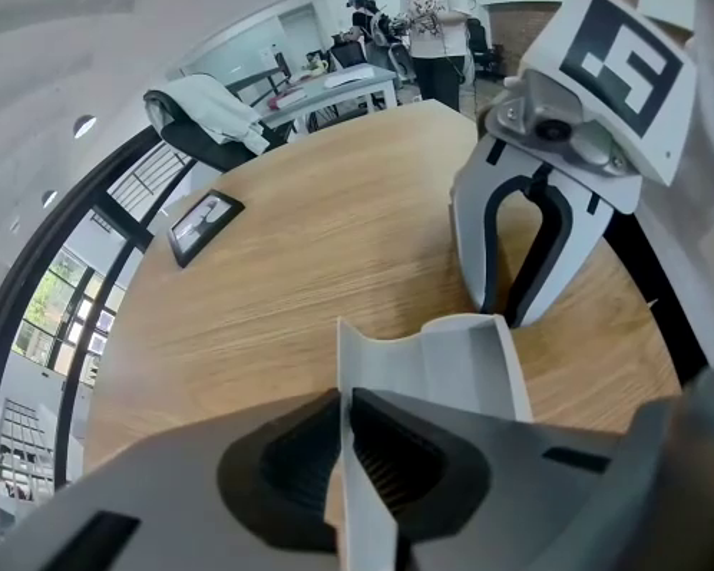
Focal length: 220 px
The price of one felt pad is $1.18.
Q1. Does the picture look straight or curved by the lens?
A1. It looks strongly curved, as if taken through a very wide-angle lens.

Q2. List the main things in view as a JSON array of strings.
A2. ["wooden table", "picture frame", "gripper in the foreground", "second gripper with a black and white marker", "light-coloured open holder", "chair with a pale garment over it", "desk", "people", "railing", "windows"]

Q3. How far away does the spot located at 456,365 sit from the point where this was shot, in centimetres? A rough figure will do. Say it as you would aloud.
A3. Fifteen centimetres

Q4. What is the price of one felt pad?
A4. One felt pad costs $1.18.

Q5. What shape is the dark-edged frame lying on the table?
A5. Rectangular

